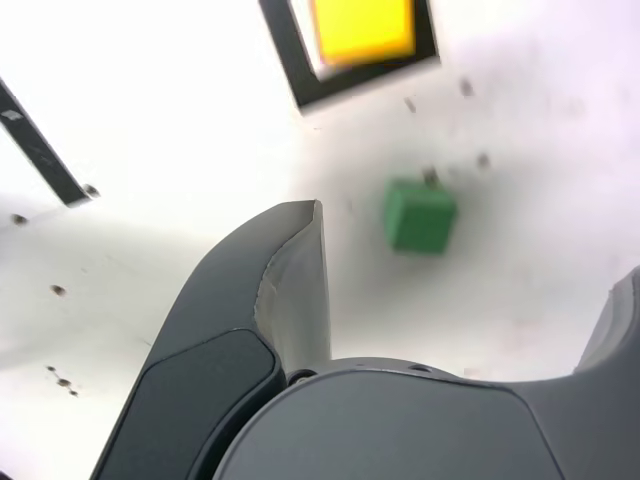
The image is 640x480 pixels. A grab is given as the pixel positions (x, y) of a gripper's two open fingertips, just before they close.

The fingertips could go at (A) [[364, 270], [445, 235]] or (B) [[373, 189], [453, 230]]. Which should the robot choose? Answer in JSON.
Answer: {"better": "B", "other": "slips"}

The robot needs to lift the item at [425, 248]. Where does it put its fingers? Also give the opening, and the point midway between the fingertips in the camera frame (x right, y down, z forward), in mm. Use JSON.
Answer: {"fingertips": [[369, 228], [454, 186]], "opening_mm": 69, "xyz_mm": [70, -24, 289]}

